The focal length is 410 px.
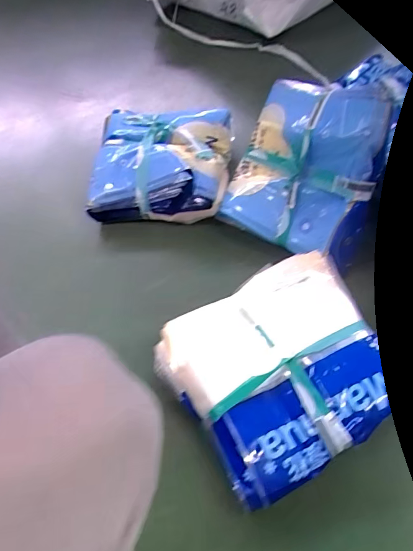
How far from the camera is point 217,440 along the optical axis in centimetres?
45.7

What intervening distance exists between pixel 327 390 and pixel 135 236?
0.376 m

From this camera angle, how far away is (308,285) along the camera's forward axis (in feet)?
1.725

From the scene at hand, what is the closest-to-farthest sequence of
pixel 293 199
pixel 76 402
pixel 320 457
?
pixel 76 402
pixel 320 457
pixel 293 199

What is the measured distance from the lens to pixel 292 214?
57.8 cm

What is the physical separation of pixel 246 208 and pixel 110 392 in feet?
1.423

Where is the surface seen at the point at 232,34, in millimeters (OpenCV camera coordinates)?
(59, -544, 932)

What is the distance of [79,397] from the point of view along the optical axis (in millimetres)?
219

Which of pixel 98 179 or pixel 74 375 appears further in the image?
pixel 98 179

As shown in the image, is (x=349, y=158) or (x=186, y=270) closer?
(x=349, y=158)

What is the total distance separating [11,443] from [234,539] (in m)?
0.341

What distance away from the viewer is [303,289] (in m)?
0.526

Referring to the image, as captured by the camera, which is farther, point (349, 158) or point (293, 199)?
point (293, 199)

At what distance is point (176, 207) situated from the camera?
0.631 metres

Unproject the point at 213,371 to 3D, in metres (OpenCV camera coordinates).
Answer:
(0.008, 0.120, 0.515)

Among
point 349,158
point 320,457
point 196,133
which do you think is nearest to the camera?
point 320,457

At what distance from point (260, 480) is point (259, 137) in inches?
18.19

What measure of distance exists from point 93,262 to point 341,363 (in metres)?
0.407

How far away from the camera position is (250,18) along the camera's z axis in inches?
34.84

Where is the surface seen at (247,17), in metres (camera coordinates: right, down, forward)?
(0.087, -0.550, 0.881)

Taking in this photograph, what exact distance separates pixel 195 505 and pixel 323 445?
0.156 meters

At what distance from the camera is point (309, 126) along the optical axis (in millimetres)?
550

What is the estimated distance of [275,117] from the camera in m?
0.602
